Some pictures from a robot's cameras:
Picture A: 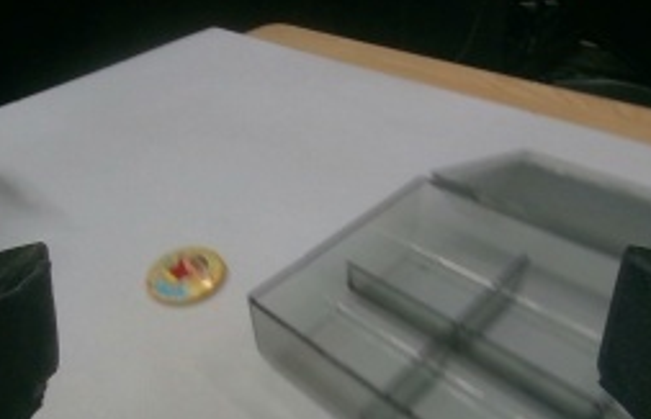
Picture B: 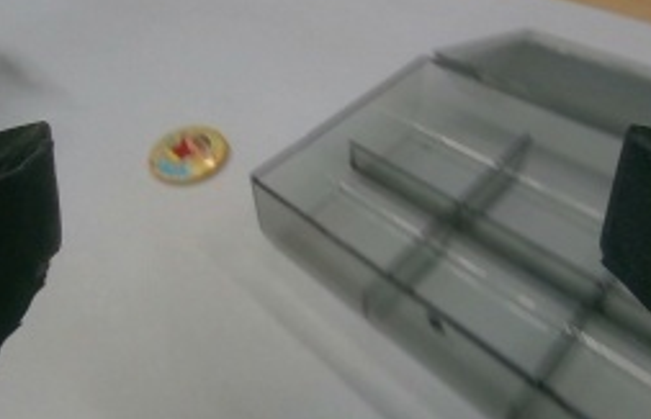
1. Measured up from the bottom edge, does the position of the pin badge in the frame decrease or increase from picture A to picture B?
increase
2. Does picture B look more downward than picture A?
yes
